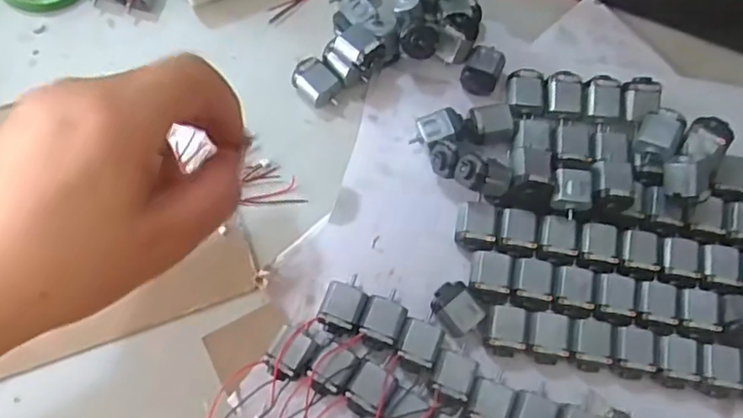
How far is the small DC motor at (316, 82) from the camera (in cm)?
32.7
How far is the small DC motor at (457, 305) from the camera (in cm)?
28.9
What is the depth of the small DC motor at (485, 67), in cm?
32.7
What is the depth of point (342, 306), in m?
0.284
